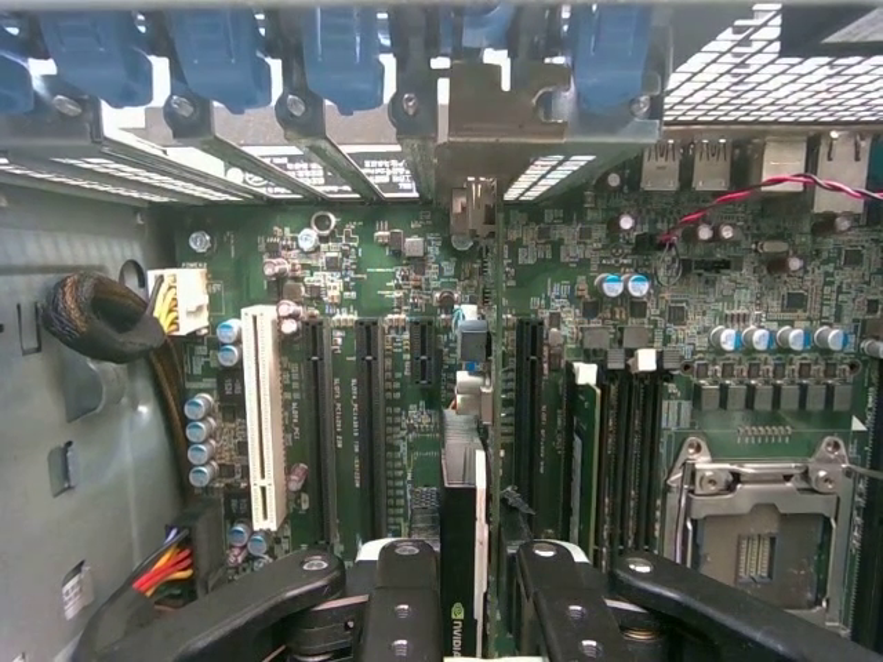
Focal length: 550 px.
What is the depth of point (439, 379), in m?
0.214
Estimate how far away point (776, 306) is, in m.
0.209
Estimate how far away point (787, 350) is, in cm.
21.1
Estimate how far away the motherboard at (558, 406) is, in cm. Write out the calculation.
Physical span ≈ 27.0 cm
Edges: (191, 417), (873, 398)
Apparent span = √((873 - 191)² + (417 - 398)²) = 682 px
Distance = focal length × physical span / apparent span = 550 × 27.0 / 682 = 21.8 cm
